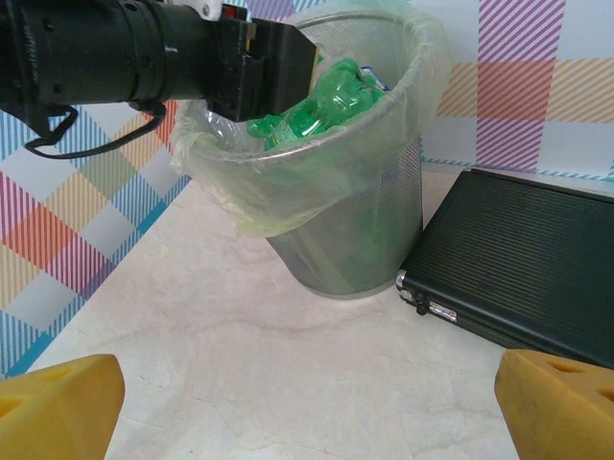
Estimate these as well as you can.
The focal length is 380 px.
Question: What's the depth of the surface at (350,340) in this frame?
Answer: 48.8 centimetres.

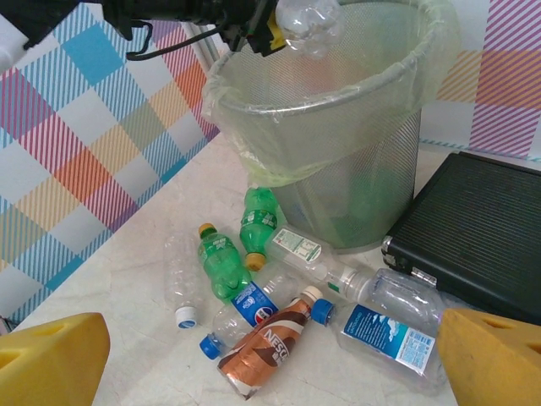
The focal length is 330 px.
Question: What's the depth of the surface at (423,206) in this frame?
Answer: 45.2 centimetres.

